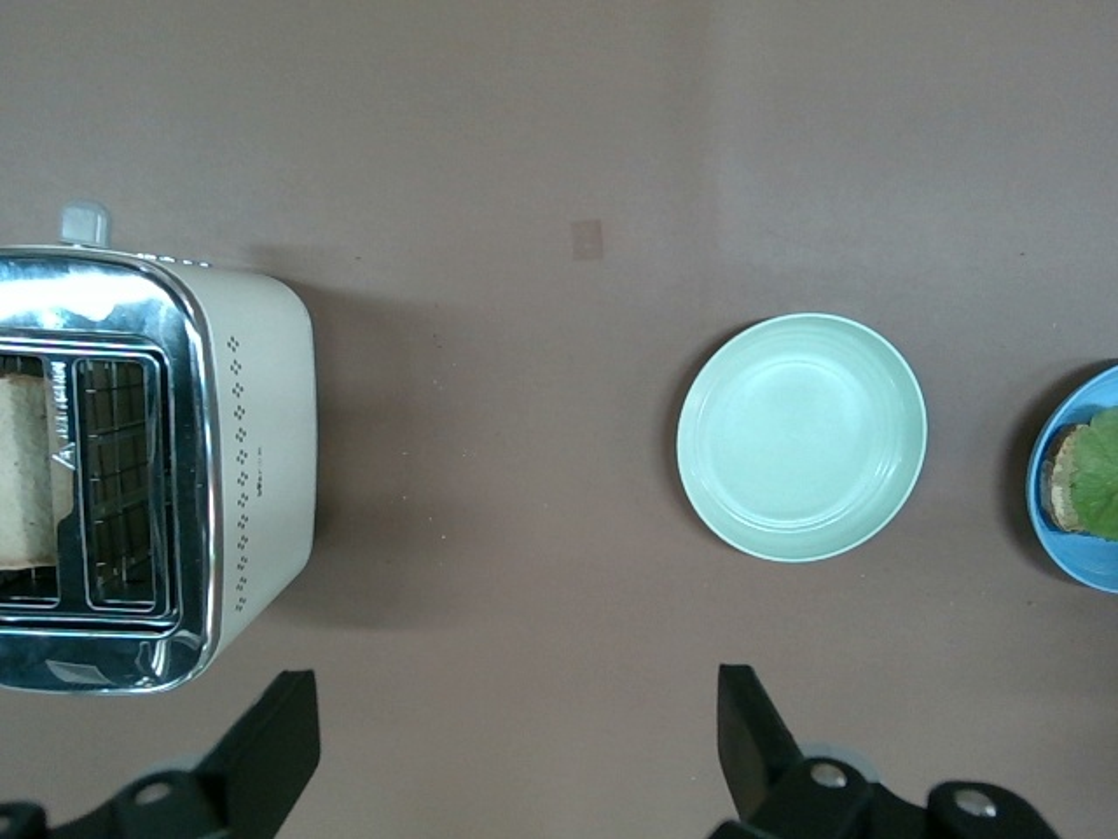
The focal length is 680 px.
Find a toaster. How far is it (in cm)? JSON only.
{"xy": [161, 429], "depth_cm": 35.7}
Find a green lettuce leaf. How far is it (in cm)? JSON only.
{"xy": [1092, 464], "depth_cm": 53.3}
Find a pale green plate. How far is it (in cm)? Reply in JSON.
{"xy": [800, 441], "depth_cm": 54.8}
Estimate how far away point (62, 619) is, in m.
0.374
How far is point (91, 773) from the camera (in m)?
0.593
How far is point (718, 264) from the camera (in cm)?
53.1
